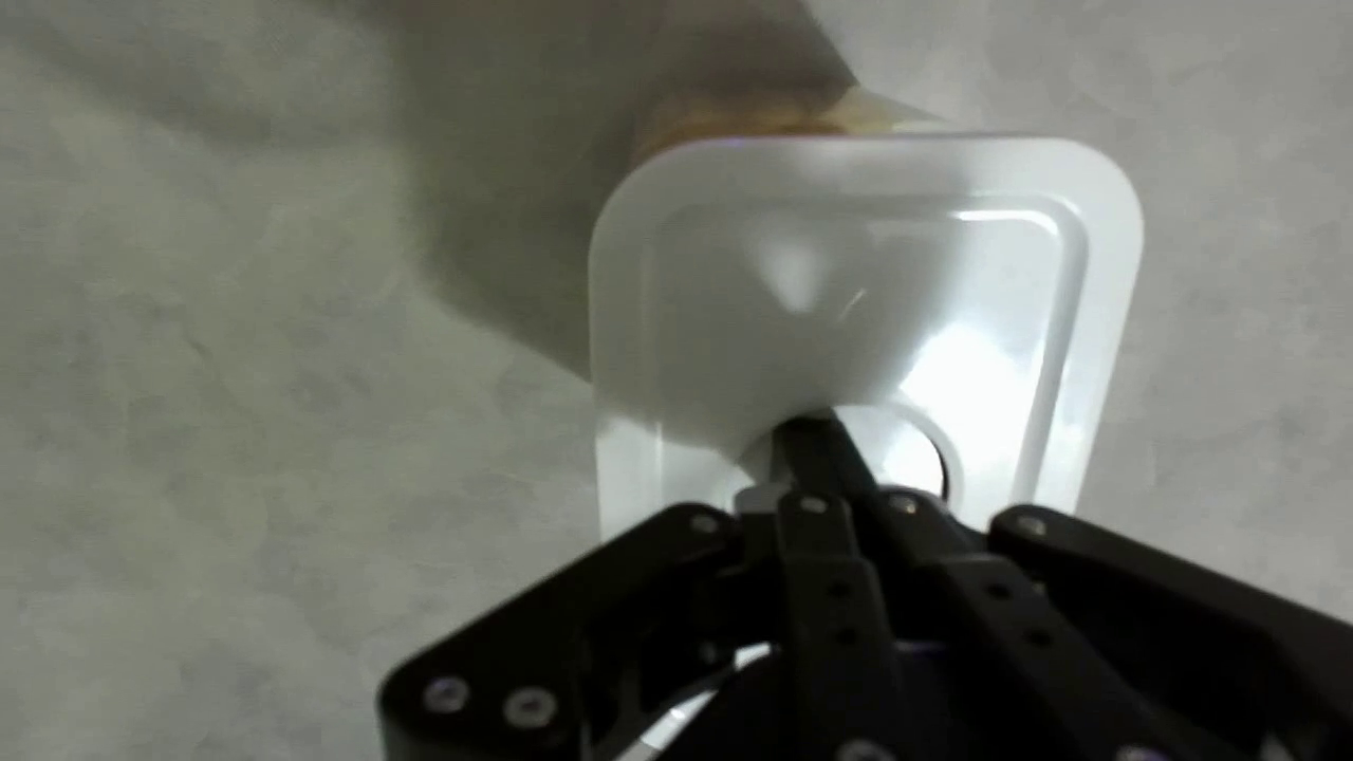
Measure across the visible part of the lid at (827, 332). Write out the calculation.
True size ≈ 11.1 cm
Endpoints: (590, 341), (1124, 323)
Size in pixels = sqrt((1124 - 590)^2 + (341 - 323)^2) = 534 px
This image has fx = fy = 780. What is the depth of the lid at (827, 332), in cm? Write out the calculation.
Distance from the camera = focal length * true size / size in pixels = 780 * 11.1 / 534 = 16.2 cm
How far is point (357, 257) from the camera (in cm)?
31.5
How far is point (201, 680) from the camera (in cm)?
42.3
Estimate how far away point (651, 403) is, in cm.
16.5
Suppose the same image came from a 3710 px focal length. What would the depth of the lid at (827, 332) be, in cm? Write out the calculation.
Distance from the camera = focal length * true size / size in pixels = 3710 * 11.1 / 534 = 77.1 cm
